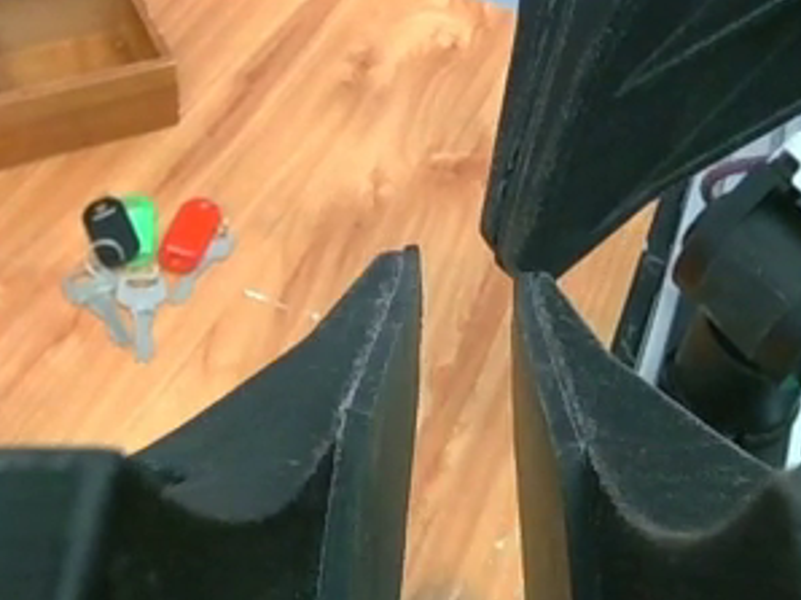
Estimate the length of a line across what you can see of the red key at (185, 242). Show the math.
Physical size ≈ 4.6 cm
Edge pixels: (169, 273), (209, 200)
Size in the image = √((209 - 169)² + (273 - 200)²) = 83 px
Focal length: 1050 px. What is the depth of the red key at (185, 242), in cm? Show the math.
Depth = focal length × physical size / size in the image = 1050 × 4.6 / 83 = 58.2 cm
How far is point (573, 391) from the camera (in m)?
0.096
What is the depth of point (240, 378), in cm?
50.3
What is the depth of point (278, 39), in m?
0.675
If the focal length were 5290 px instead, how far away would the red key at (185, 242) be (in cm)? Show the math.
Depth = focal length × physical size / size in the image = 5290 × 4.6 / 83 = 293.2 cm
